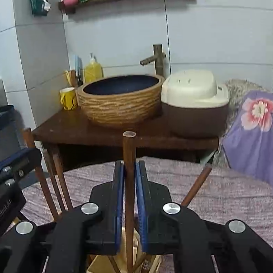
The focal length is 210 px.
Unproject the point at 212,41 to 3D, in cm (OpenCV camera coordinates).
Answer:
(39.2, -47.0, 94.4)

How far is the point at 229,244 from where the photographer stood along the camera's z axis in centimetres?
6.1

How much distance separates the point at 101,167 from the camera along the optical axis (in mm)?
607

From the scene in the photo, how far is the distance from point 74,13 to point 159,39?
0.510m

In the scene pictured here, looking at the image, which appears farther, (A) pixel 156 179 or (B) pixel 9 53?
(B) pixel 9 53

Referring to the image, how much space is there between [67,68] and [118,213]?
3.985 feet

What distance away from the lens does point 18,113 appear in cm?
92.0

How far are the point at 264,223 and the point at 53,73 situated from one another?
1098 mm

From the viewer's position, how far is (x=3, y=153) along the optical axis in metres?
0.894

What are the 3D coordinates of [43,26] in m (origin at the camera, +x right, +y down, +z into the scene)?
(-0.472, -0.544, 0.889)

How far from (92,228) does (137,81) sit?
0.976 m

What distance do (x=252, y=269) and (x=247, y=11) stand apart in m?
1.143

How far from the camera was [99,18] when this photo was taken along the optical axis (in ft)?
3.293

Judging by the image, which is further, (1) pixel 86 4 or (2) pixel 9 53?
(1) pixel 86 4

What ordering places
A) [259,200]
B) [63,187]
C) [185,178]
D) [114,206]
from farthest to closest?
[185,178]
[259,200]
[63,187]
[114,206]

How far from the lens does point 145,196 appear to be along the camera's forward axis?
89 mm

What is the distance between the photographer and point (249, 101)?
66.1 cm

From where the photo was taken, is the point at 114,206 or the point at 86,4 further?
the point at 86,4

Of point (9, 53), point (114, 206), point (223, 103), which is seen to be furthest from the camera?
point (9, 53)

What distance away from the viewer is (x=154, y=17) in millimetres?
948

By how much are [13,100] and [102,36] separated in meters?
0.580

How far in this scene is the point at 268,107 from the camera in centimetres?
60.2

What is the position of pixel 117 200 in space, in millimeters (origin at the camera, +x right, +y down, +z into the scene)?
(-8, 28, 88)
